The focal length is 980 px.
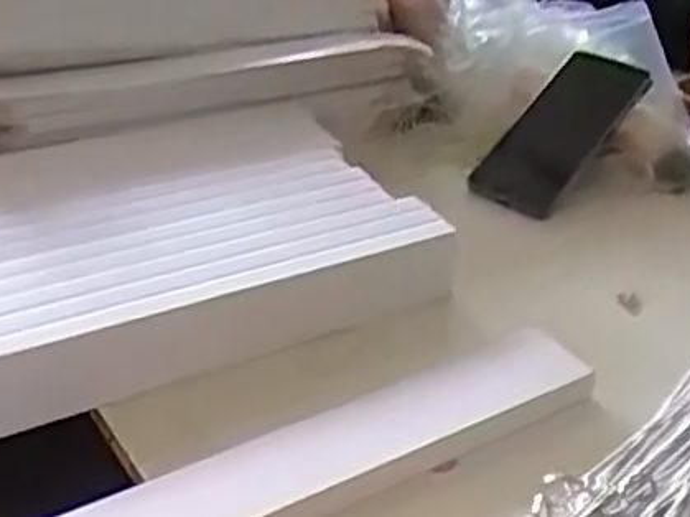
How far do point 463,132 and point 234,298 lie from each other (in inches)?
12.02

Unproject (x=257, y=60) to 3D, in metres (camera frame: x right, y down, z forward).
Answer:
(-0.066, -0.151, 0.748)

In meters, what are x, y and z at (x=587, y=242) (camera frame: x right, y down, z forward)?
(0.170, -0.011, 0.683)

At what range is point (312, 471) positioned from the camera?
0.47 m

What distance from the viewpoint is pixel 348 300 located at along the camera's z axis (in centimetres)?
58.9

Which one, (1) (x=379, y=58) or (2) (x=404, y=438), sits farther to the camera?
(1) (x=379, y=58)

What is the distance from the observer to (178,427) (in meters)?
0.58

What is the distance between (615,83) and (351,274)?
0.30m

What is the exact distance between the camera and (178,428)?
58.3 centimetres

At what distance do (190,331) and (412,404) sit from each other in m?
0.13

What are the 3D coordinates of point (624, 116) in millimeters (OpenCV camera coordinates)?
(210, -107, 729)

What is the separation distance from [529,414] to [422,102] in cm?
36.2

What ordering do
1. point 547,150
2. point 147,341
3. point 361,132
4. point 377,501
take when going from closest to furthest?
point 377,501, point 147,341, point 547,150, point 361,132

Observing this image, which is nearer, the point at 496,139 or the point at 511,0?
the point at 496,139

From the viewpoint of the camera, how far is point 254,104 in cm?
76.1

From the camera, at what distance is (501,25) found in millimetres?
849

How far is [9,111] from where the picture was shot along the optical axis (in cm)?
70.2

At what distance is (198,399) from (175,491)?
10.5 cm

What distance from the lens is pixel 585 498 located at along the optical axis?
0.43 metres

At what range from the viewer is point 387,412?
0.51 metres

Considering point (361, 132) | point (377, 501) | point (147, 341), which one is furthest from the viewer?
point (361, 132)

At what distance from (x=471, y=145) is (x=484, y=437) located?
32.0cm

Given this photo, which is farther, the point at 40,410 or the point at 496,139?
the point at 496,139
